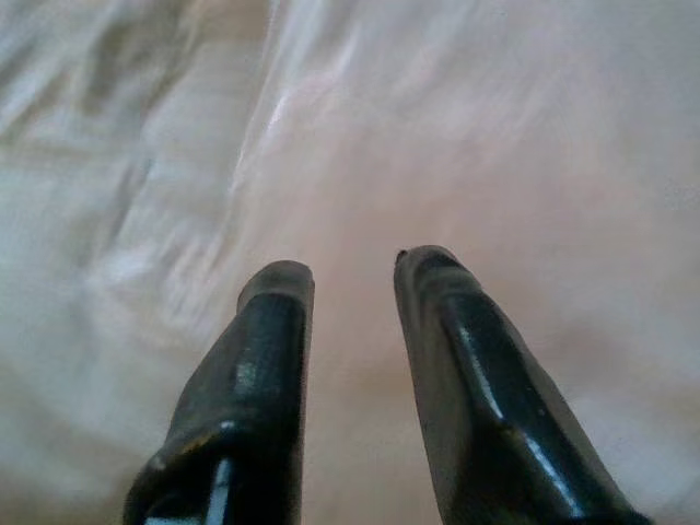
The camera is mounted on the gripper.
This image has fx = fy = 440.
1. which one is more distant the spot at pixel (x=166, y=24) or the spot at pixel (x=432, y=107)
I think the spot at pixel (x=166, y=24).
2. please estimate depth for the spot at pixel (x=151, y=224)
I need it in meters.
The depth is 0.33 metres.
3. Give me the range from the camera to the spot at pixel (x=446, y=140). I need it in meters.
0.22 metres, roughly.
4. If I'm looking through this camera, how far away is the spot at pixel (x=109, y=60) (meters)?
Its depth is about 0.40 metres.
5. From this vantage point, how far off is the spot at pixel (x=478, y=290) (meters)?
Approximately 0.08 metres.
